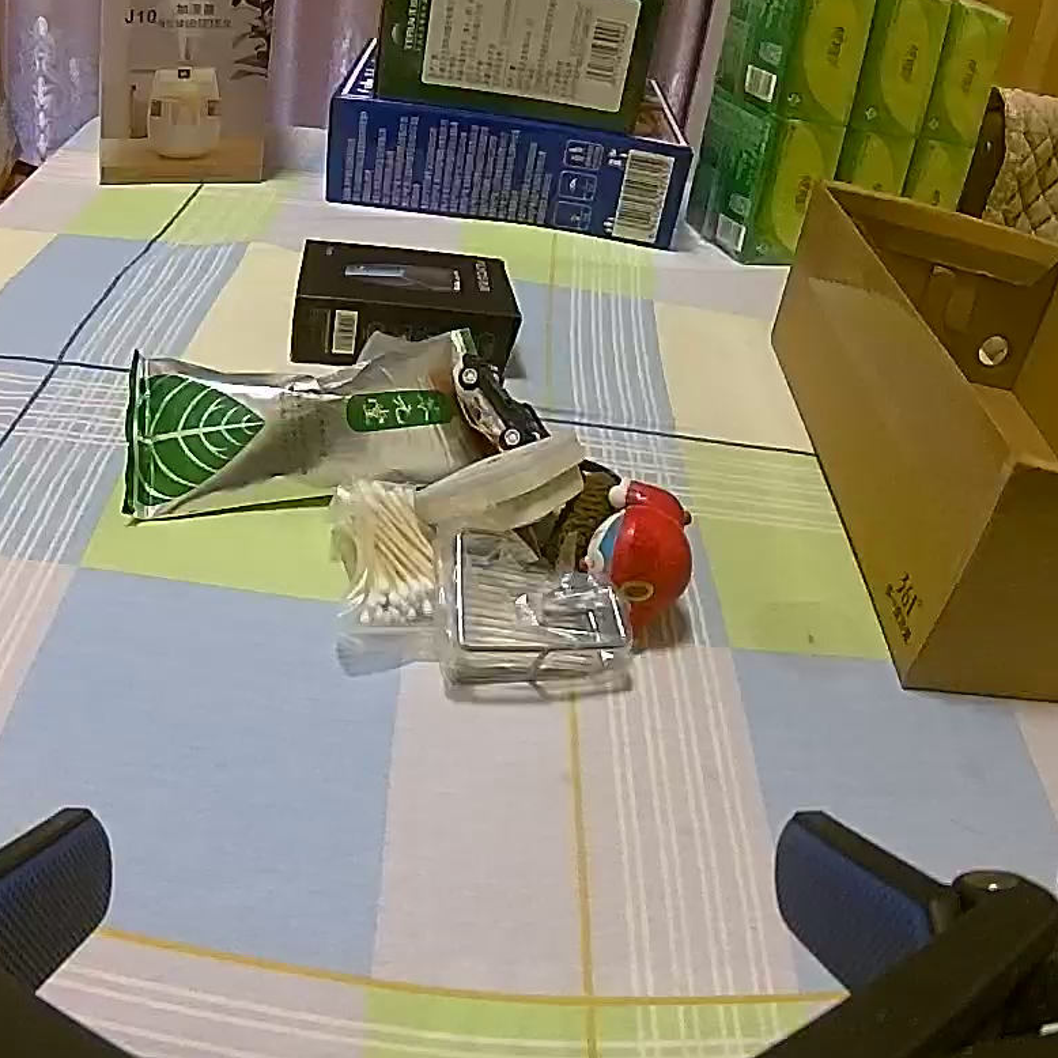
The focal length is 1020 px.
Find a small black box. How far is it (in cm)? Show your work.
Location: (354, 291)
Edge pixels: (296, 301), (518, 310)
Span in the image = sqrt((518 - 296)^2 + (310 - 301)^2) = 222 px
True span ≈ 12.8 cm
Distance = focal length * true span / span in the image = 1020 * 12.8 / 222 = 58.8 cm
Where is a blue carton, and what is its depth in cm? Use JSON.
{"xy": [400, 157], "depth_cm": 73.8}
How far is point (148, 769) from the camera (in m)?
0.357
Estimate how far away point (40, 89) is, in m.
1.593
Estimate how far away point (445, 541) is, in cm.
45.2
